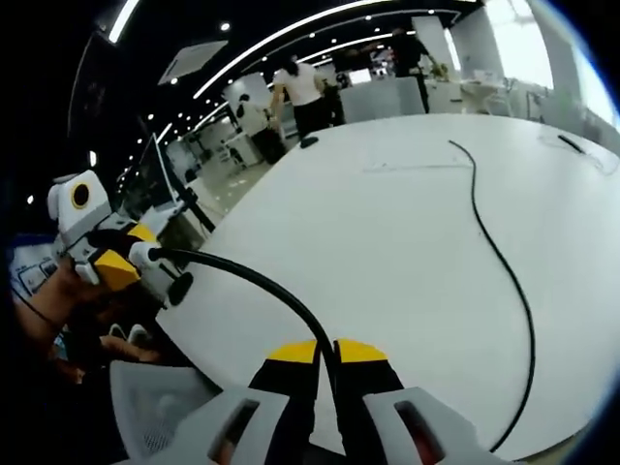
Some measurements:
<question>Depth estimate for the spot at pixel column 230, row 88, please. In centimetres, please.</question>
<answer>440.5 centimetres</answer>
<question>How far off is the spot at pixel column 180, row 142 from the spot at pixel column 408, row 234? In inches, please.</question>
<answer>250.5 inches</answer>
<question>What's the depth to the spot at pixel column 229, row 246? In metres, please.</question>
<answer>0.512 metres</answer>
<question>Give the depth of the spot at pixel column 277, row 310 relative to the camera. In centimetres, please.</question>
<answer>30.9 centimetres</answer>
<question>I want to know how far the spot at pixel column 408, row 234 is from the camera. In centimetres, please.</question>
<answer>32.1 centimetres</answer>
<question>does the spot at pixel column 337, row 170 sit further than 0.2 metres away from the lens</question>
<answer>yes</answer>
